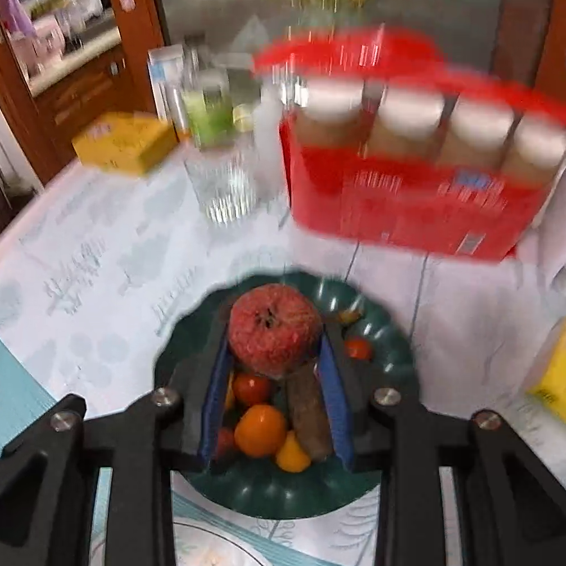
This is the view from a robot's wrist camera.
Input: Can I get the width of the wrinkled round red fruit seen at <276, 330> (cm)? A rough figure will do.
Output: Approximately 3 cm.
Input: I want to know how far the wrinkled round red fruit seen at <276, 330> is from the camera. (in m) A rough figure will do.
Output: The wrinkled round red fruit seen at <276, 330> sits about 0.10 m away.
